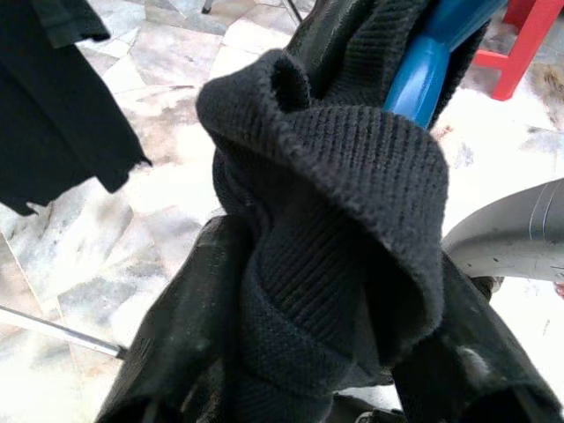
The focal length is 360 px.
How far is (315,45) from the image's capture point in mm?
93

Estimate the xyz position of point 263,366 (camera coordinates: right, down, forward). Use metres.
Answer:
(-0.004, 0.027, 0.061)

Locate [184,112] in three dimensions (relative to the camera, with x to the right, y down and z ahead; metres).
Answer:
(-0.312, -0.308, 1.098)

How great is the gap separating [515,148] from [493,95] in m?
0.196

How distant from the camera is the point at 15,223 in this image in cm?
96.7

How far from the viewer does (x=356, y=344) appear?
0.063 meters

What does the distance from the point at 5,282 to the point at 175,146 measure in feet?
1.830

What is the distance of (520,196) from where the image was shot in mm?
337

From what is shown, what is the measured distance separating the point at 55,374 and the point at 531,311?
1092mm

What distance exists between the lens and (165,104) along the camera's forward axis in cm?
111.6

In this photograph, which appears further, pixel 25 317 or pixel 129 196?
pixel 129 196

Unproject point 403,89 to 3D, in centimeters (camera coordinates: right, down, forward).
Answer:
(2.5, -2.6, 7.6)

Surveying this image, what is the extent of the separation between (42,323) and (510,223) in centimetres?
79.0

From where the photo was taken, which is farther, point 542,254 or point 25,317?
point 25,317

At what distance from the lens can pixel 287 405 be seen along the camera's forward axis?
63 mm

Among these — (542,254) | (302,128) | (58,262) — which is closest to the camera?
(302,128)

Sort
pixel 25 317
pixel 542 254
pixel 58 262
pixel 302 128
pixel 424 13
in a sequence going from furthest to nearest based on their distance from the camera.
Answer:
pixel 58 262, pixel 25 317, pixel 542 254, pixel 424 13, pixel 302 128

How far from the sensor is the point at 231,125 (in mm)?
66

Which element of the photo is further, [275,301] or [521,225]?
[521,225]

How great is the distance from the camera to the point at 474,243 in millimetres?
380

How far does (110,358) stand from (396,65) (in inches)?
36.24

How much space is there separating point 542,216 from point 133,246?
0.878 metres

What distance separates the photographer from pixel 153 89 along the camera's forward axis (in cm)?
114.5
